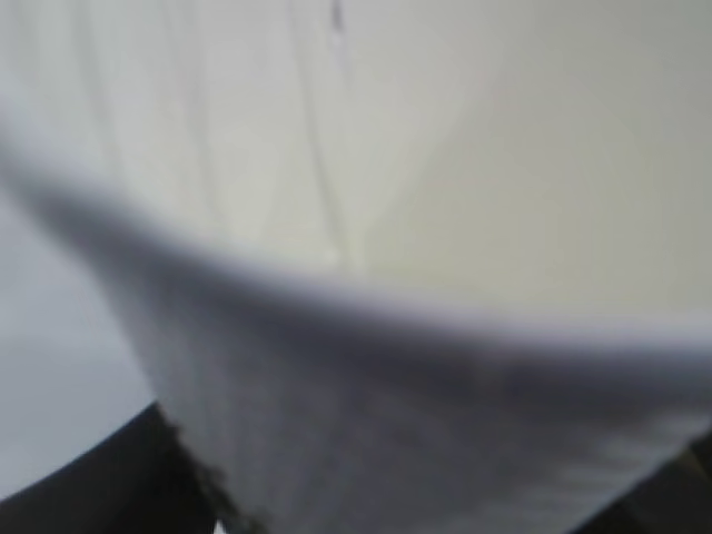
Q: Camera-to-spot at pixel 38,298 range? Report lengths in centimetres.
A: 38.0 centimetres
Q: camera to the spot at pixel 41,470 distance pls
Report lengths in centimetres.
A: 29.2 centimetres
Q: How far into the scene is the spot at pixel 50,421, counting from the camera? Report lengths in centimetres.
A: 31.3 centimetres
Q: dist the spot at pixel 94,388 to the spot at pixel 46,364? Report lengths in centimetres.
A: 3.5 centimetres
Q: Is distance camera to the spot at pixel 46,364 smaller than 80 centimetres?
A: yes
